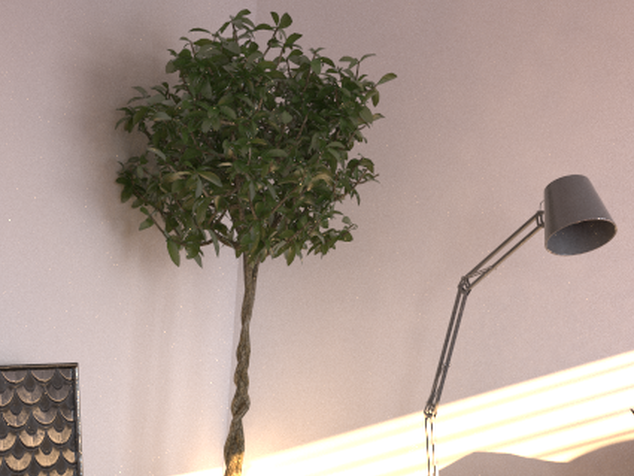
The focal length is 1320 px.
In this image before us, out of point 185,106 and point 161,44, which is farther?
point 161,44

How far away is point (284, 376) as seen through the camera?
14.6ft

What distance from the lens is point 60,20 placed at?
368cm

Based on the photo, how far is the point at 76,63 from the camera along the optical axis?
375cm

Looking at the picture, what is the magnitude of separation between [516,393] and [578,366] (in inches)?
8.6

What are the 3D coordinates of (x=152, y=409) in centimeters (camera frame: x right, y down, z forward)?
(-50, 53, 414)

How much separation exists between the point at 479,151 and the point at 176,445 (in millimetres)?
1346

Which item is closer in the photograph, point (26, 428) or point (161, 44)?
point (26, 428)

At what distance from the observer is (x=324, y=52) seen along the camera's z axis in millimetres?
4459

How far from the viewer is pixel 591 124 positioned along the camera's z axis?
4036mm

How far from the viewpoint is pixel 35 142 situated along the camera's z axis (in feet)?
11.8

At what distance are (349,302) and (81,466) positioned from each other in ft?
3.92

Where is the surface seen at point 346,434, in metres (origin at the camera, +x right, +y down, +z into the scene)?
(0.10, 0.65, 4.34)

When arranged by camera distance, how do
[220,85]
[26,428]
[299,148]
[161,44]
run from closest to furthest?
[26,428]
[220,85]
[299,148]
[161,44]

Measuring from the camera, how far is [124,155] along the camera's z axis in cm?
396

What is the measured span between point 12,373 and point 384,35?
5.69 ft

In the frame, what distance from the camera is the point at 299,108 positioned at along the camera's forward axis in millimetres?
3813

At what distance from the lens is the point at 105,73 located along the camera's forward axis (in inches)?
152

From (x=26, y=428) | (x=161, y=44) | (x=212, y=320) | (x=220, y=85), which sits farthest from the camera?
(x=212, y=320)

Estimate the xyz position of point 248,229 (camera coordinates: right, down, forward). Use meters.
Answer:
(-0.19, -0.02, 3.73)

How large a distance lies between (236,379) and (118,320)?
392 millimetres

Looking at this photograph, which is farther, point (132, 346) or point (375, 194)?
point (375, 194)

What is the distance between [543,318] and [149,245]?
1.22 metres
